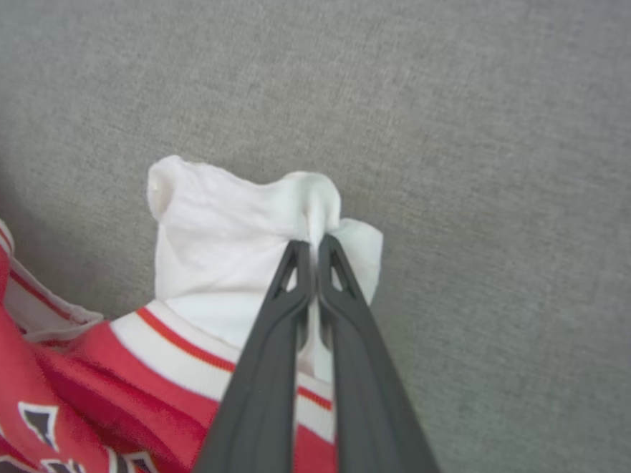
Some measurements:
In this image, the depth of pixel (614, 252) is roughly thirteen centimetres.
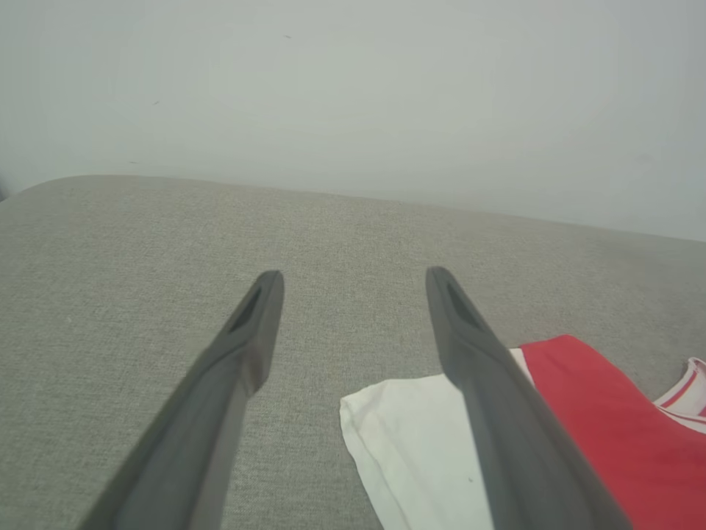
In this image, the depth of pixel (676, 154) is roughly sixty centimetres.
